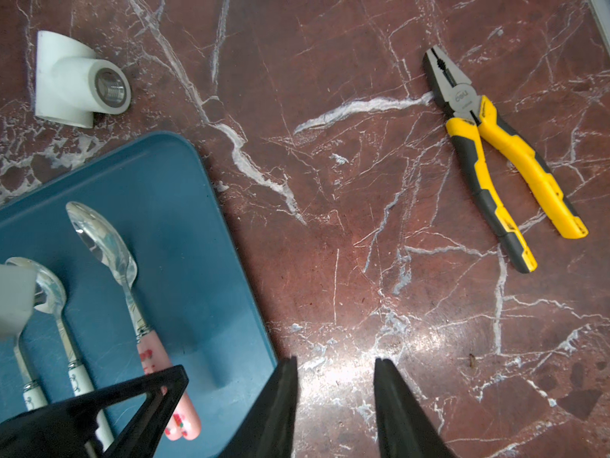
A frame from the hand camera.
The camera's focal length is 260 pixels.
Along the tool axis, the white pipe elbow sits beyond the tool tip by 6.2 in.
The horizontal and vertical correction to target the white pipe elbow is 8.0 in to the left and 3.6 in up.
